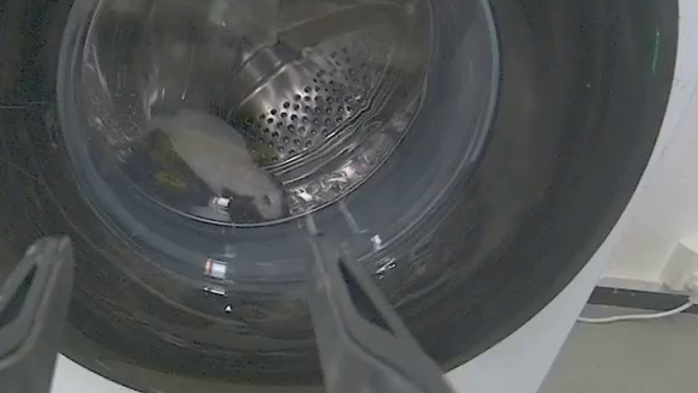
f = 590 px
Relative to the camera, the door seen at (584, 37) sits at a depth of 414 millimeters.
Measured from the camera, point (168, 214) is 477 millimeters away.
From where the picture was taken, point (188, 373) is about 455 millimeters away.
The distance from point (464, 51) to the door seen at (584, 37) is 76 millimeters.
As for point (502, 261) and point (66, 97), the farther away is point (502, 261).
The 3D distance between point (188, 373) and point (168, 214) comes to 132 millimeters.
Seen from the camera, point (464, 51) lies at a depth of 455 millimeters.
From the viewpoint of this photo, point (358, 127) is 487 millimeters away.
